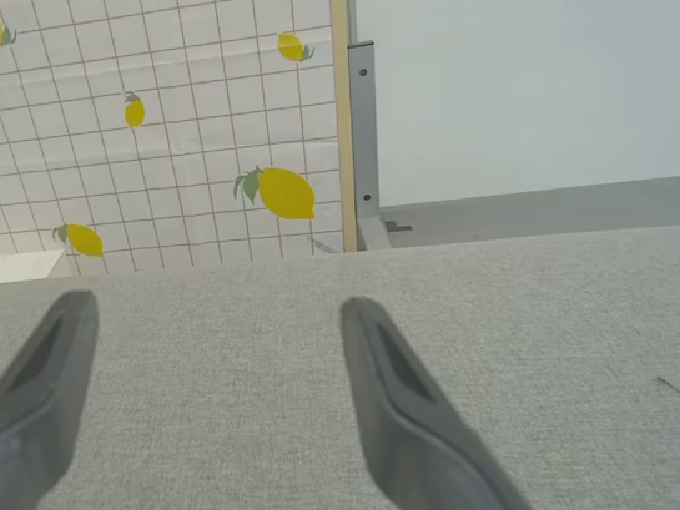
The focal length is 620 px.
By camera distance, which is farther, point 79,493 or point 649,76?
point 649,76

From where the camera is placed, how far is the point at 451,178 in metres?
1.085

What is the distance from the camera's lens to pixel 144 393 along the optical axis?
299 millimetres

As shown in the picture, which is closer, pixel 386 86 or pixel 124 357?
pixel 124 357

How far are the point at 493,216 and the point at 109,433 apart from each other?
934 millimetres

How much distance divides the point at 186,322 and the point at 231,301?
33 mm

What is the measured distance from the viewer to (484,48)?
3.228 ft

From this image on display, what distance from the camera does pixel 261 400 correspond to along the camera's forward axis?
29.4 centimetres

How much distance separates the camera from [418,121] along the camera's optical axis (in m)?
1.032

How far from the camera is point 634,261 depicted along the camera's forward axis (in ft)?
1.348

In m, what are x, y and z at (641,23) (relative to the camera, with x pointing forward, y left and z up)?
(0.989, -0.424, 0.333)

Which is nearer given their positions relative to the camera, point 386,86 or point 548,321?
point 548,321

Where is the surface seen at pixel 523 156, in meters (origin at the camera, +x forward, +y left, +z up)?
(1.075, -0.286, 0.158)

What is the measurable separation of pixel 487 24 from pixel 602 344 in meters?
0.746

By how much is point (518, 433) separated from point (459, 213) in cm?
85.8

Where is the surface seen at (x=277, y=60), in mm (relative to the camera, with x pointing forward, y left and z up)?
(795, 79, 251)

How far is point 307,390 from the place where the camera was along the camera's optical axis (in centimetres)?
30.1

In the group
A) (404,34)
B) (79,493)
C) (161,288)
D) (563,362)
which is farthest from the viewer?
(404,34)

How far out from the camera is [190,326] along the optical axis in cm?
35.3

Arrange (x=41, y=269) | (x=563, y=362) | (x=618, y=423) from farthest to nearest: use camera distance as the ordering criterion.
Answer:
(x=41, y=269)
(x=563, y=362)
(x=618, y=423)

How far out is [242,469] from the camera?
10.14 inches

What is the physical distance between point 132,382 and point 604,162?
963 mm

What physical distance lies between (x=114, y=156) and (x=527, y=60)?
0.630 metres
